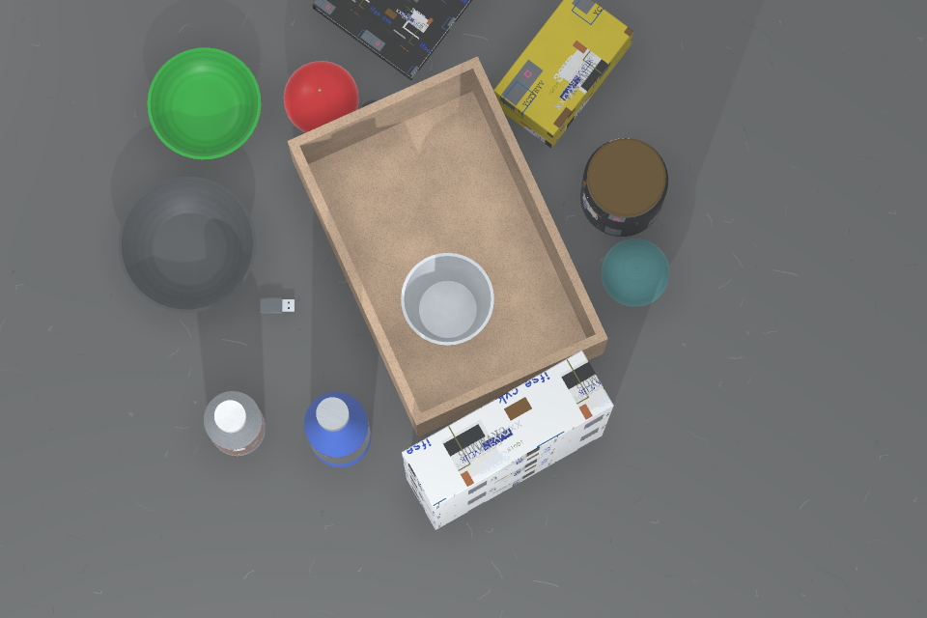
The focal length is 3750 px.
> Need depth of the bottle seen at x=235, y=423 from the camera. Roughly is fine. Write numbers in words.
Three hundred fifty-five centimetres
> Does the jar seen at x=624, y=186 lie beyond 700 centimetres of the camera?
No
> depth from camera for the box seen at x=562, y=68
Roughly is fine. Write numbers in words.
Three hundred sixty-four centimetres
